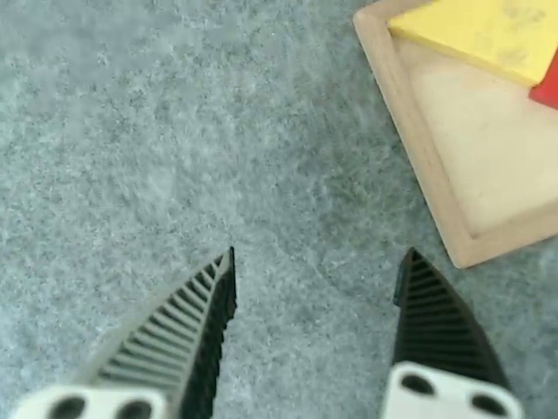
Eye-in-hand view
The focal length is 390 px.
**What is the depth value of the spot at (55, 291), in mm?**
196 millimeters

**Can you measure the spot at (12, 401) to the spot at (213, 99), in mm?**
184 millimeters

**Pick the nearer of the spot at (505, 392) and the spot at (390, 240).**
the spot at (505, 392)

